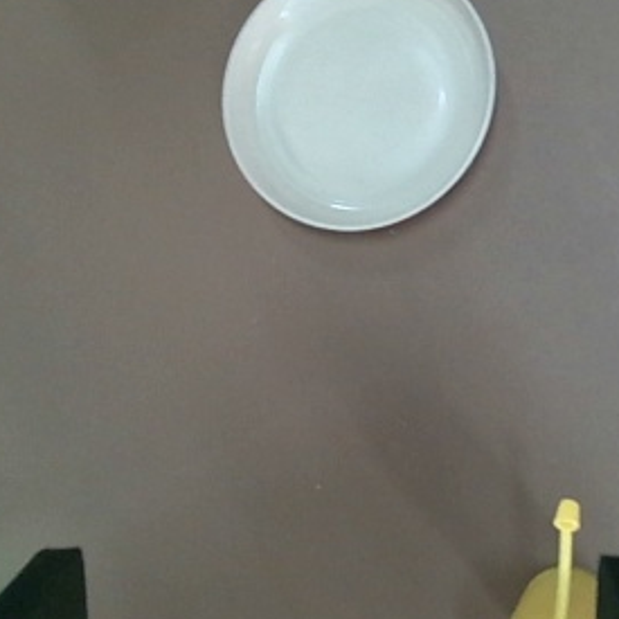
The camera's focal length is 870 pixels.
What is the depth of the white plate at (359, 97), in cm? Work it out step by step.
Real size ~ 19.9 cm
Edges: (223, 92), (494, 92)
Apparent size = 494 - 223 = 271 px
Distance = focal length * real size / apparent size = 870 * 19.9 / 271 = 63.9 cm
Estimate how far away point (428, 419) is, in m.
0.600
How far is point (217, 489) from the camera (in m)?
0.635
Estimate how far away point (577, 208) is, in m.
0.587
